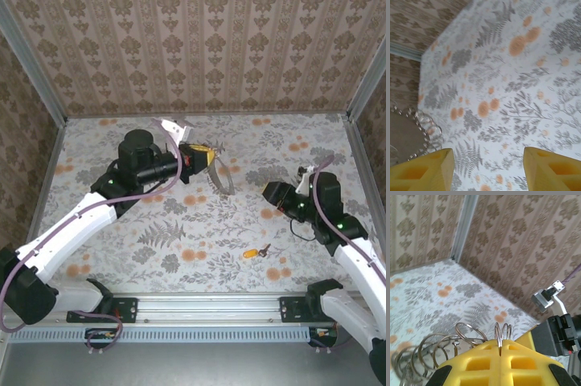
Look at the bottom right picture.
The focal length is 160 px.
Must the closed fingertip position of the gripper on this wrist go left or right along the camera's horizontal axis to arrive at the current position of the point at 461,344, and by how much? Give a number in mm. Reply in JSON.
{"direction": "left", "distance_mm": 80}

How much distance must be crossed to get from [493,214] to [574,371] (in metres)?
0.712

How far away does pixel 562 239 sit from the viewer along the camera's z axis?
22.58 inches

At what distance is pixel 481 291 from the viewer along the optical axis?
0.703 m

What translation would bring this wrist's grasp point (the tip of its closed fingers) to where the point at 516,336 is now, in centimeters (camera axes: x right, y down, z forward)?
(10.4, 13.8, 47.5)

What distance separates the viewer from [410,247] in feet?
2.071

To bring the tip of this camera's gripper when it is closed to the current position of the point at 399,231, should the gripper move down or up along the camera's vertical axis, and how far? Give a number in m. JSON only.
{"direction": "up", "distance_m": 0.238}

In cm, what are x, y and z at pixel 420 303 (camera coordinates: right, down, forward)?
(-21.9, 4.4, 53.7)

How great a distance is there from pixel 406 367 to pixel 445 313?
0.206 metres

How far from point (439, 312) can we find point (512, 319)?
0.944 feet

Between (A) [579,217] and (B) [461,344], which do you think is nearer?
(B) [461,344]

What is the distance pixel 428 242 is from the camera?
2.256ft

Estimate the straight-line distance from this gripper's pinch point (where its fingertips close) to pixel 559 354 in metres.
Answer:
0.193

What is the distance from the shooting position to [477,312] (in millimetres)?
598

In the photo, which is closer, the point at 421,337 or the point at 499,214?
the point at 421,337

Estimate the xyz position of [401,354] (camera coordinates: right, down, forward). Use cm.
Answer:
(-20.2, 15.5, 38.9)

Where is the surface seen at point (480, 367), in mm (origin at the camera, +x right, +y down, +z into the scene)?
(-2, 36, 72)

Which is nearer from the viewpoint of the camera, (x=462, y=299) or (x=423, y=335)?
(x=423, y=335)

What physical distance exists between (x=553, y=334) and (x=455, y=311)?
0.386m

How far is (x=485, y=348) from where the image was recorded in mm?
80

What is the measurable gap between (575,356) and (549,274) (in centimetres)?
35.1

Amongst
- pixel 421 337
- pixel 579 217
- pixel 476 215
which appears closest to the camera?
pixel 421 337

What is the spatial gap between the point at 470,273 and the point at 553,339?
59.4cm

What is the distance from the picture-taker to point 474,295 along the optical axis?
66.7 centimetres

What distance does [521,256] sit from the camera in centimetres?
68.7

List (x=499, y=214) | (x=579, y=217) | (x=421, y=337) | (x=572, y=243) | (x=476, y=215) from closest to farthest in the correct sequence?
(x=421, y=337)
(x=579, y=217)
(x=572, y=243)
(x=499, y=214)
(x=476, y=215)

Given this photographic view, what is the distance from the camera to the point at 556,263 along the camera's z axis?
0.616 m
